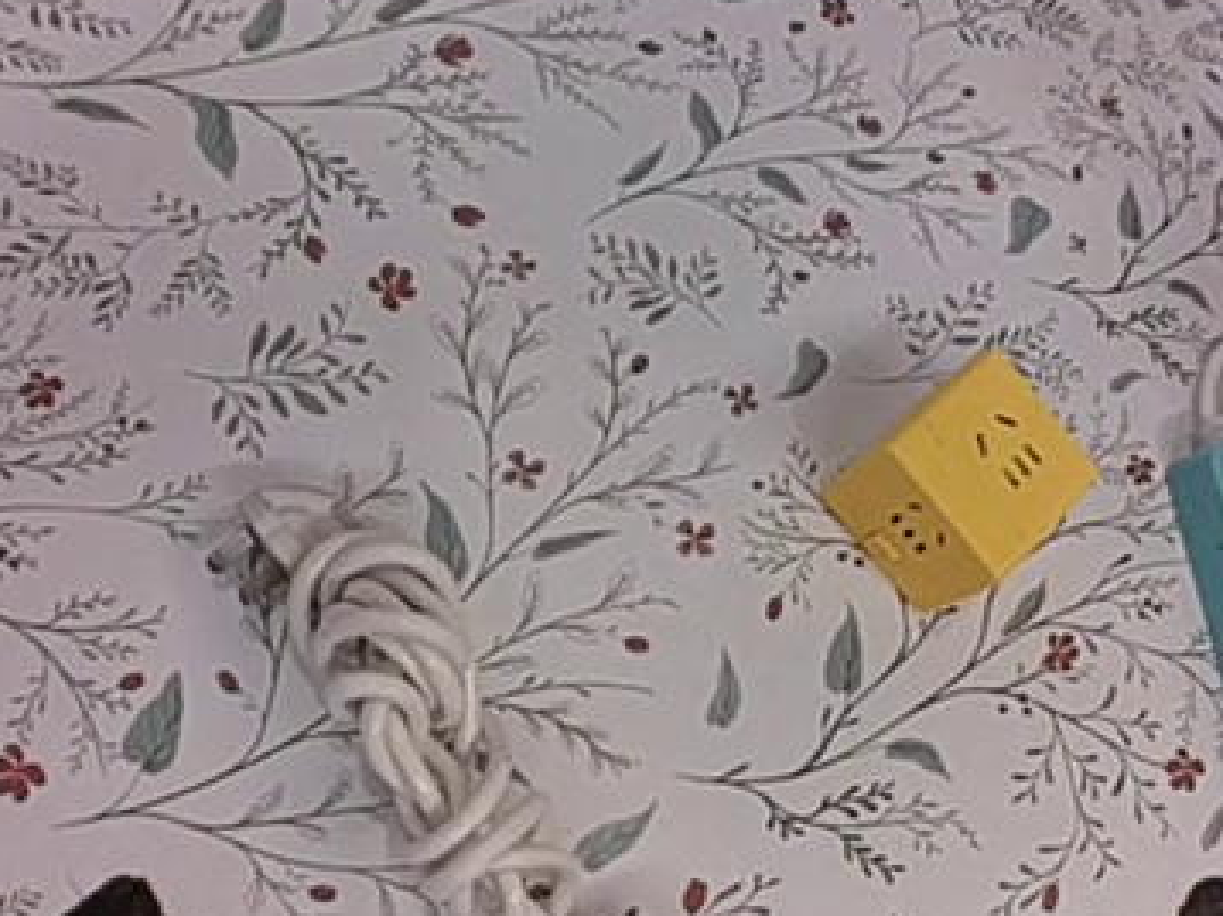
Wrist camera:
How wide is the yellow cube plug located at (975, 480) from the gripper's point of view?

Maybe 7.8 cm.

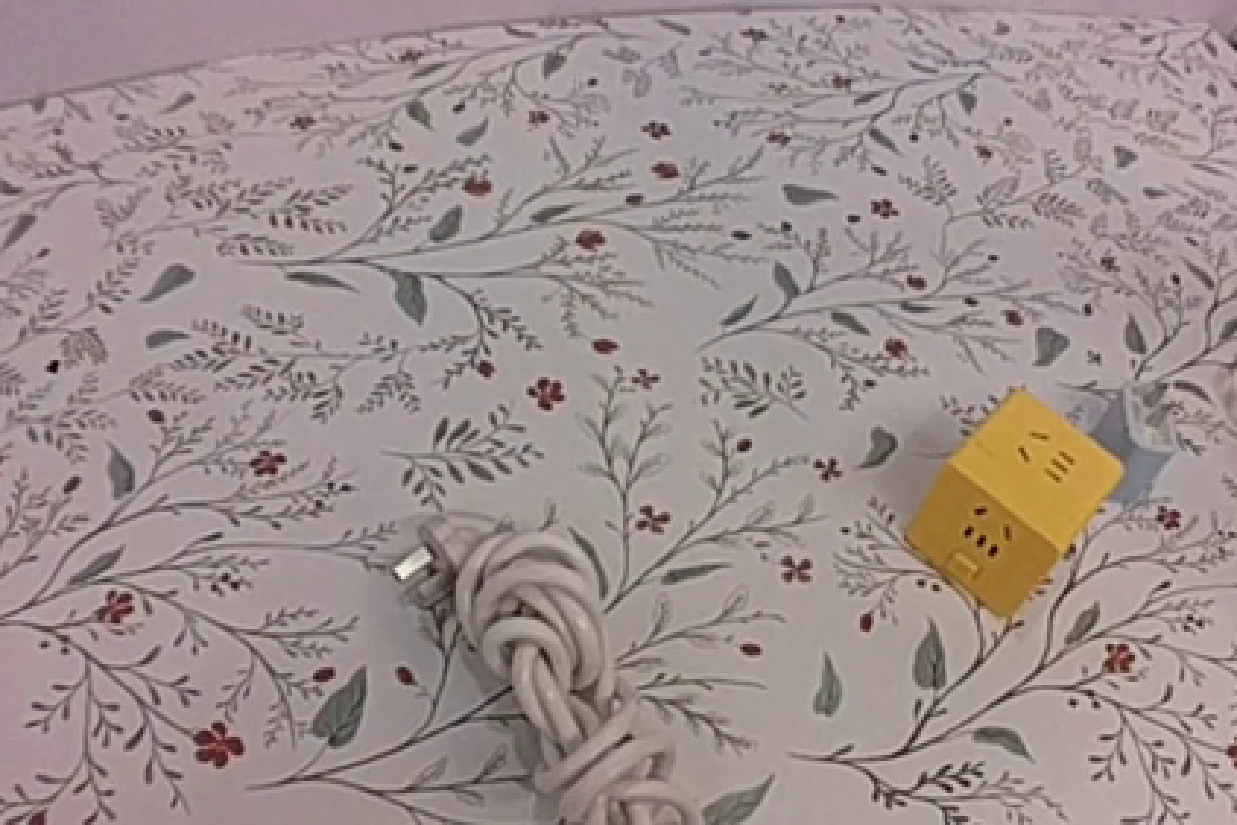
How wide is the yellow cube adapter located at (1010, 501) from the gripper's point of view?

Maybe 5.6 cm.

